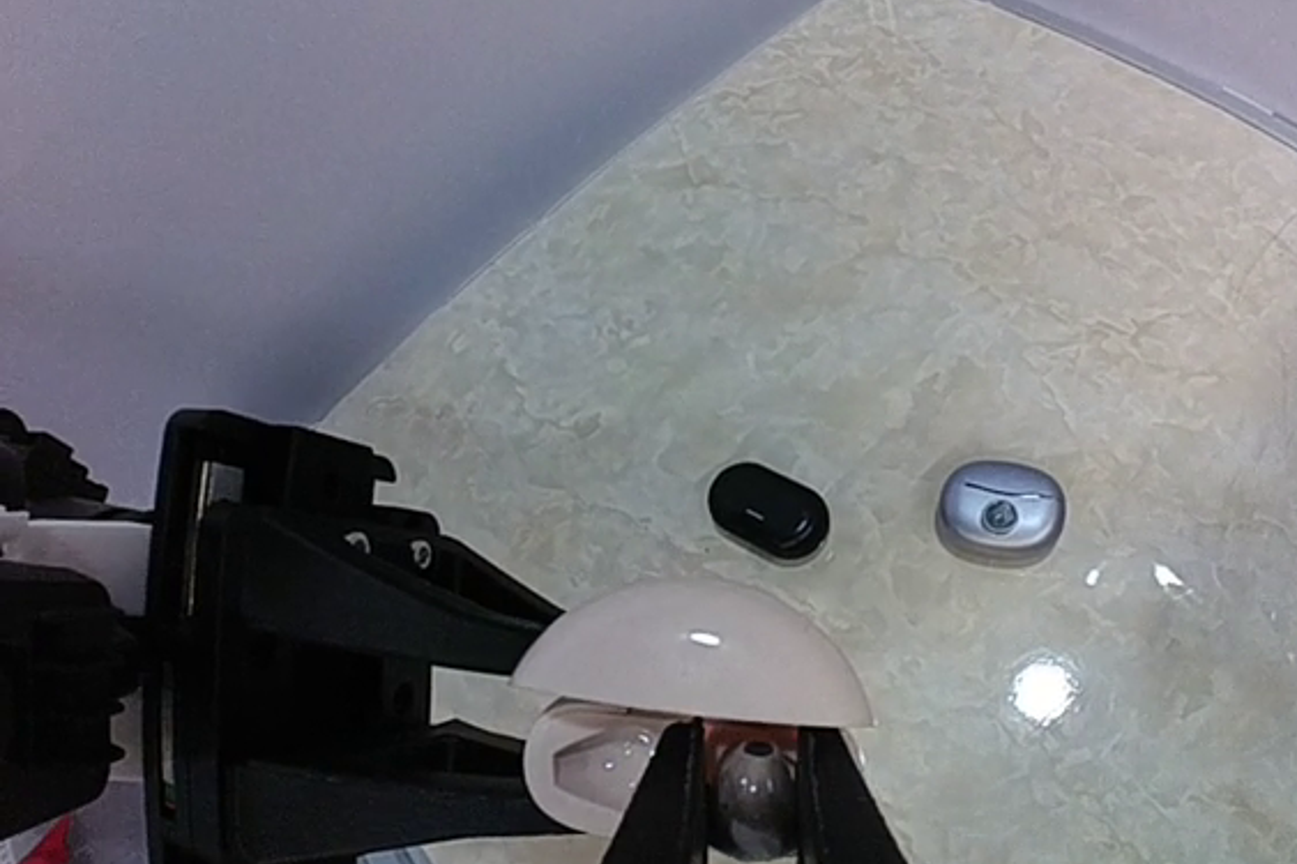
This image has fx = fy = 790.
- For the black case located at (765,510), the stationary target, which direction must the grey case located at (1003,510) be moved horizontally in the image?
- Left.
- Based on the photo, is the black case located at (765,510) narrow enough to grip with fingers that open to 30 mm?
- No.
